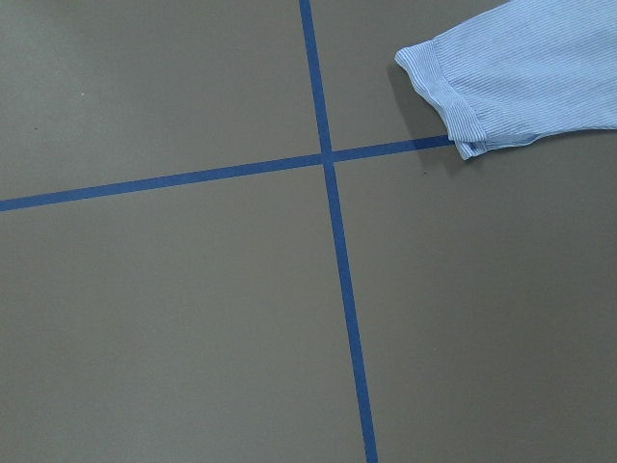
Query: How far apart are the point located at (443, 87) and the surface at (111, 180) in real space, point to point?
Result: Just about 316 mm.
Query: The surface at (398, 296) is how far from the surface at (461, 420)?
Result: 118 mm
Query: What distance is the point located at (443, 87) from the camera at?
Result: I'd estimate 402 mm.
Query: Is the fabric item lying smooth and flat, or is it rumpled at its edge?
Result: Rumpled at its edge
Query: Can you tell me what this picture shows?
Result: A piece of light blue fabric lies at the edge of a plain grey-brown surface marked with crossing dark blue lines.
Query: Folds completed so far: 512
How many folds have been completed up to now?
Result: 512 folds have been completed so far.
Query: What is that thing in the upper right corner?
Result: It is a light blue piece of ribbed cloth, possibly part of a garment.
